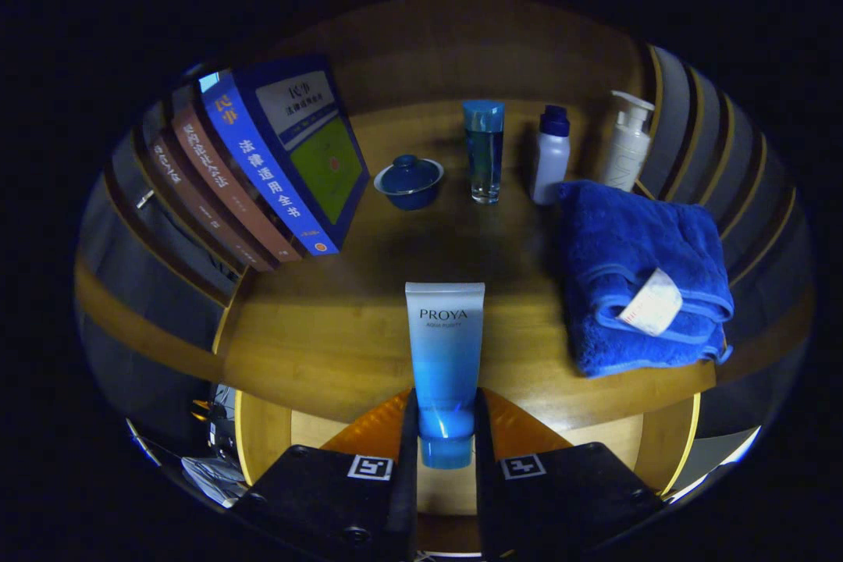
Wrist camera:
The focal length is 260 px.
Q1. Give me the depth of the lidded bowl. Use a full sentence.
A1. The range from the camera to the lidded bowl is 9 inches.

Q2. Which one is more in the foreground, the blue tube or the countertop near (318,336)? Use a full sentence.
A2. Weighing the blue tube against the countertop for camera distance, the nearer is the blue tube.

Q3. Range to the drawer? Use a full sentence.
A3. From where the picture was taken, the drawer is about 9 inches away.

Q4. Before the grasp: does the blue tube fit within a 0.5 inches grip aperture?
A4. No.

